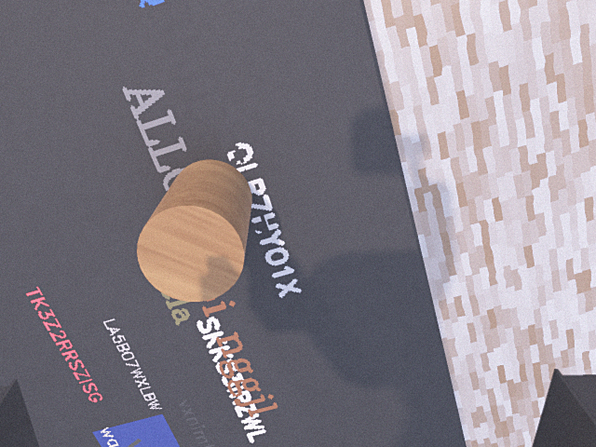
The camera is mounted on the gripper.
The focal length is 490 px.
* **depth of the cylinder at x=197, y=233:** 17 cm
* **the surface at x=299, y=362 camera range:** 27 cm
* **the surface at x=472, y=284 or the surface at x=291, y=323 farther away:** the surface at x=472, y=284
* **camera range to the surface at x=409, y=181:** 89 cm
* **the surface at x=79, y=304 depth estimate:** 25 cm
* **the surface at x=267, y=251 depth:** 25 cm
